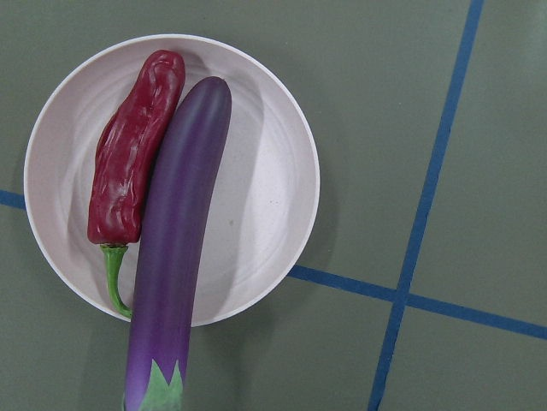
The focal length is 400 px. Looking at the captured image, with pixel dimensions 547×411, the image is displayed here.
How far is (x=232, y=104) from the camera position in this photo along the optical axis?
0.289 meters

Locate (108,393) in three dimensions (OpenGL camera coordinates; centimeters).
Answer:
(-12.3, -13.9, -29.5)

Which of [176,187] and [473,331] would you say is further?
[473,331]

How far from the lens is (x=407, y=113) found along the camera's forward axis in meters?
0.304

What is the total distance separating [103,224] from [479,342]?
0.948 feet

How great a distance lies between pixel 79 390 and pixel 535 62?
0.429 metres

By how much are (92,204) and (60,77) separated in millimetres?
113

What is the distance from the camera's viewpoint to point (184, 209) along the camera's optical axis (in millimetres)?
252

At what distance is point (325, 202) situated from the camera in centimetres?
30.1

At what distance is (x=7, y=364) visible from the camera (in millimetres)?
292

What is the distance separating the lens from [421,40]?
0.304 metres

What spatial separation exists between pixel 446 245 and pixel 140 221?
22.6 centimetres

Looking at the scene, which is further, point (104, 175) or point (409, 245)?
point (409, 245)

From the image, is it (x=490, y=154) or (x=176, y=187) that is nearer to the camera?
(x=176, y=187)

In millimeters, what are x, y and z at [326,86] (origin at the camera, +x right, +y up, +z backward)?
(40, 91, -301)

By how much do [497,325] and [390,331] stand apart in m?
0.085

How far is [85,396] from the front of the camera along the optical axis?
0.966 feet

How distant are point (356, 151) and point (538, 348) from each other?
211 mm

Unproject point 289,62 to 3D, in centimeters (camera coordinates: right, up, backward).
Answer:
(1.2, 10.9, -29.9)

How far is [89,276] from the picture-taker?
276 mm

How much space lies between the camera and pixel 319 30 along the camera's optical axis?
30.0 centimetres
